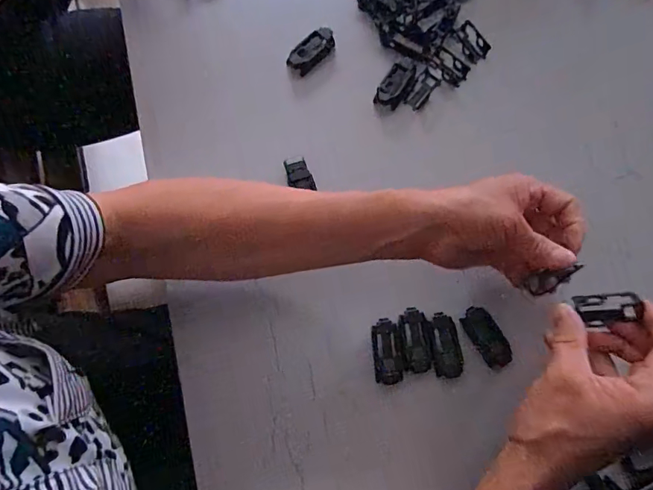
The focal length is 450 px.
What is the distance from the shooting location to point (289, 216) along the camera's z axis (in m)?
0.313

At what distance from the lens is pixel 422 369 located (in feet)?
1.152

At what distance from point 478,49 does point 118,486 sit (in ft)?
1.502

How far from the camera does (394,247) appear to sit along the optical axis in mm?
315

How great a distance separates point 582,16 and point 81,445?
0.552 m

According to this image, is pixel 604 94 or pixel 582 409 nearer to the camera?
pixel 582 409

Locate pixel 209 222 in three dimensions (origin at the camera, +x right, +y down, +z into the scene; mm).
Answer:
(-78, -15, 308)

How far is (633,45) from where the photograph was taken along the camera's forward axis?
17.22 inches

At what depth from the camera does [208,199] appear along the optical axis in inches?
12.14

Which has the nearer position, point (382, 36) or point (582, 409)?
point (582, 409)

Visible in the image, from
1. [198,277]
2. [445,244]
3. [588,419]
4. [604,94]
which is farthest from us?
[604,94]

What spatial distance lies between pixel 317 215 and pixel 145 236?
114mm

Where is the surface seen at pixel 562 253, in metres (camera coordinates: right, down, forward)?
(0.163, 0.006, 0.304)

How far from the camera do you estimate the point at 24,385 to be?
23.7cm

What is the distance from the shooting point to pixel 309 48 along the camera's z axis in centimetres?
42.9

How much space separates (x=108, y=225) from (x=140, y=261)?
3.3 centimetres

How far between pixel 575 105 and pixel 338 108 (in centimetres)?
22.2

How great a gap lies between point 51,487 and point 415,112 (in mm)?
384

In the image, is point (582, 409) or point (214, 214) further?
point (214, 214)

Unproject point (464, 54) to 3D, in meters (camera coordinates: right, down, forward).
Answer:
(0.132, -0.180, 0.434)

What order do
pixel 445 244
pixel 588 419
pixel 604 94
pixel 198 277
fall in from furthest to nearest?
pixel 604 94
pixel 198 277
pixel 445 244
pixel 588 419

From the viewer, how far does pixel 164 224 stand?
30.4 centimetres

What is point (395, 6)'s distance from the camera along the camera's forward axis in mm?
445
